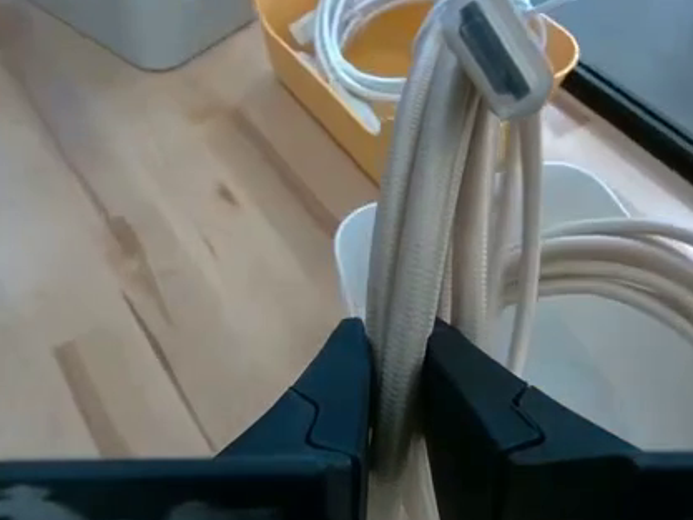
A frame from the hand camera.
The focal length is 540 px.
Question: The spot at 429,123 is less than 5 in from camera, true?
Answer: yes

Question: what depth is the spot at 113,80 at
Answer in a sentence.
Answer: The depth is 15.9 in.

Question: Which of the spot at 200,14 or the spot at 112,349 is the shorter distance from the camera? Answer in a sentence.
Answer: The spot at 112,349 is nearer the lens.

Question: Which is nearer to the camera, would you say: the spot at 147,324 or the spot at 665,27? Answer in a sentence.
Answer: The spot at 147,324 is closer to the camera.

Question: Depth to the spot at 108,228, please. Tell me briefly.
Answer: 12.9 in or so.

Question: Measure the straight-line distance from the spot at 147,324 to the spot at 113,80. Answer in a sentence.
Answer: I get 8.3 in.

